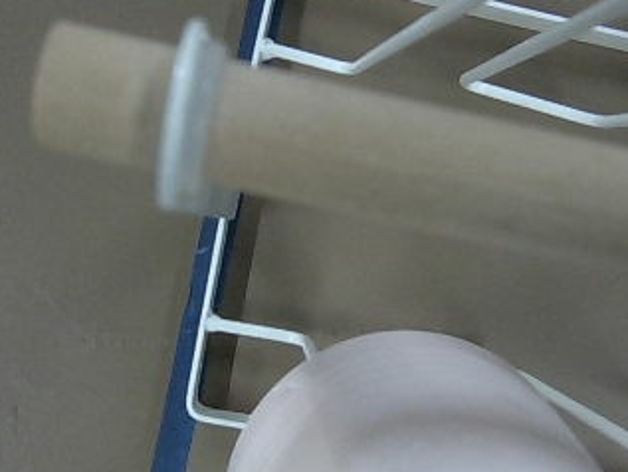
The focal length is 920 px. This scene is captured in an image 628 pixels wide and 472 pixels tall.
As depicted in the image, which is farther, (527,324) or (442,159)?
(527,324)

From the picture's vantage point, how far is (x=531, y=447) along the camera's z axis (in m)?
0.121

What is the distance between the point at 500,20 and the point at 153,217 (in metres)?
0.115

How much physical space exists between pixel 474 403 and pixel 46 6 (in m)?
0.186

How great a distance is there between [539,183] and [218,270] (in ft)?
0.589

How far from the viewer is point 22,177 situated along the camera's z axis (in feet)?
0.870

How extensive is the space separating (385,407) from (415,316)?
0.429ft

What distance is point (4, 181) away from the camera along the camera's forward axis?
0.265 m

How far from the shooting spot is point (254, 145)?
0.093m

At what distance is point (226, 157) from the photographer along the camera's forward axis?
9.3 centimetres

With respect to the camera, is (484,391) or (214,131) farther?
(484,391)

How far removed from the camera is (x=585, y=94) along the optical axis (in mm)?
270

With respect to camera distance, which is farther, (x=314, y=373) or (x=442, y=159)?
(x=314, y=373)

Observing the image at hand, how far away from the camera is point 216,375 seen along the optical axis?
0.875 feet

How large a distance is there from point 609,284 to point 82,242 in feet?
0.506

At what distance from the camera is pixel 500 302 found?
10.62 inches

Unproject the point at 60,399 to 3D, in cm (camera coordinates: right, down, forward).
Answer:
(-7.3, 4.7, 26.6)

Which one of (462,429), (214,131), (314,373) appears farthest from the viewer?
(314,373)

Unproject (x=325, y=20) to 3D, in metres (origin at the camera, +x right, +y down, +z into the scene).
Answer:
(0.003, -0.062, 0.267)

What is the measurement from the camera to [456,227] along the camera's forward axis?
0.096 metres

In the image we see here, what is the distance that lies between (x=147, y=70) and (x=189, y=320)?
18.0 cm

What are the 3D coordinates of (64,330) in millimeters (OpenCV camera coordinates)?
(-72, 27, 266)

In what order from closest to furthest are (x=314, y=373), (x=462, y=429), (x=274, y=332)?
(x=462, y=429)
(x=314, y=373)
(x=274, y=332)
